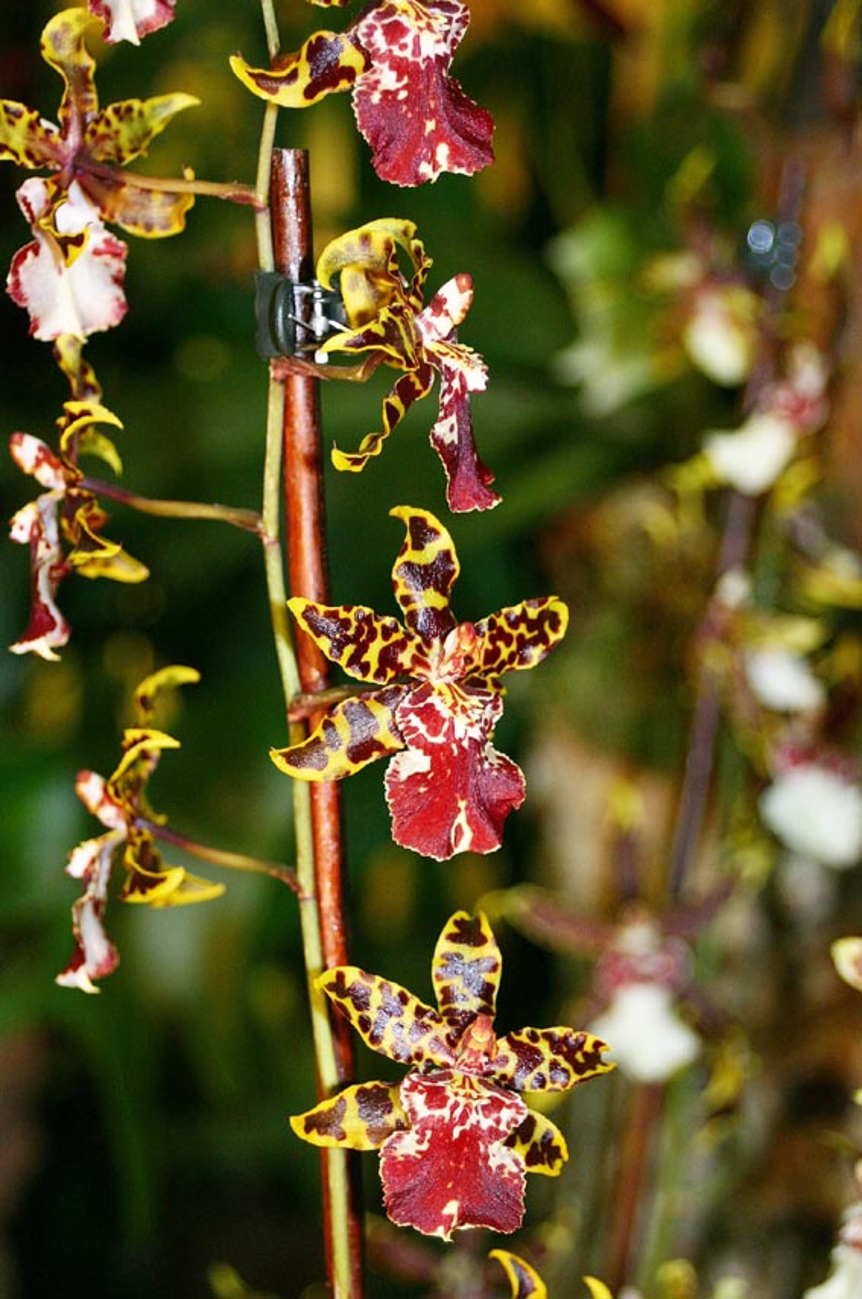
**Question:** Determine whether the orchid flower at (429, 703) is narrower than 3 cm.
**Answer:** No.

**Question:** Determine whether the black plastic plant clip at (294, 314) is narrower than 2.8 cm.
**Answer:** Yes.

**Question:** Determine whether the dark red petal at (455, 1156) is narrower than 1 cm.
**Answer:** No.

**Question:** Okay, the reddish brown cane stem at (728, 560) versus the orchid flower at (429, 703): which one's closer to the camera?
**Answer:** It's the orchid flower.

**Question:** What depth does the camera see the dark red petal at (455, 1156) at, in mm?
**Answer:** Depth: 352 mm.

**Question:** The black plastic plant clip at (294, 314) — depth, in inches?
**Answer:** That's 13.7 in.

